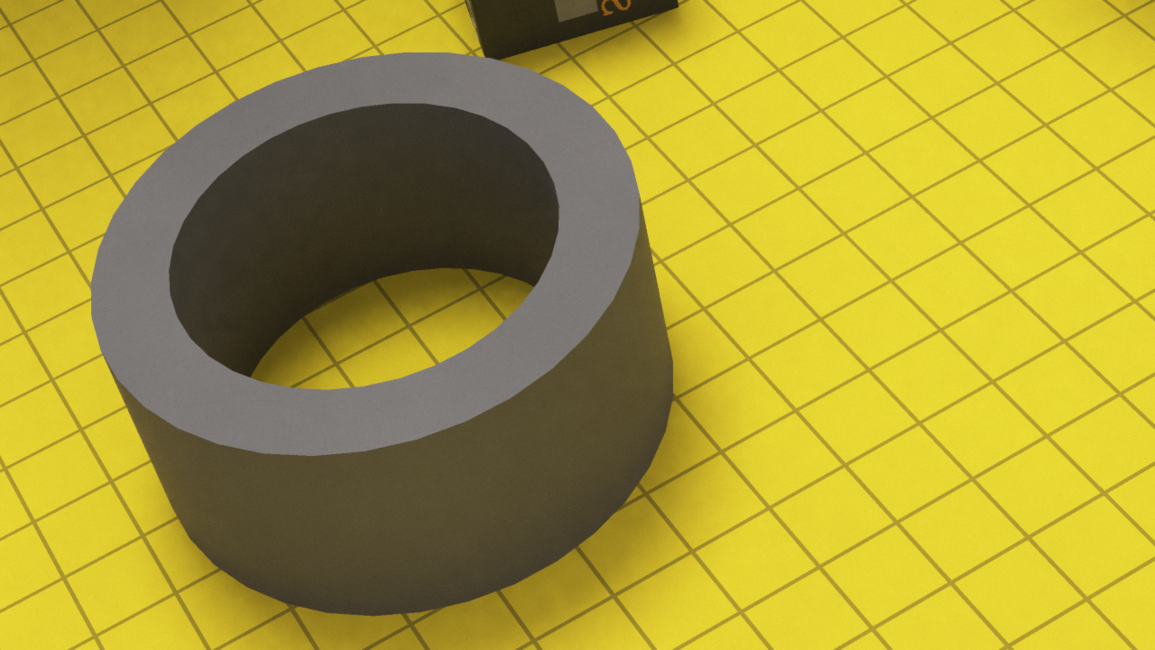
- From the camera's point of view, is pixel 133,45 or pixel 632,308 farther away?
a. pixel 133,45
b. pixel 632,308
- a
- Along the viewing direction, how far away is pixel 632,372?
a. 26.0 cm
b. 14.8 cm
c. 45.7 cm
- c
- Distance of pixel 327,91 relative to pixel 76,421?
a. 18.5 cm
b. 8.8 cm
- b
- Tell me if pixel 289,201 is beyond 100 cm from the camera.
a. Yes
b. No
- b
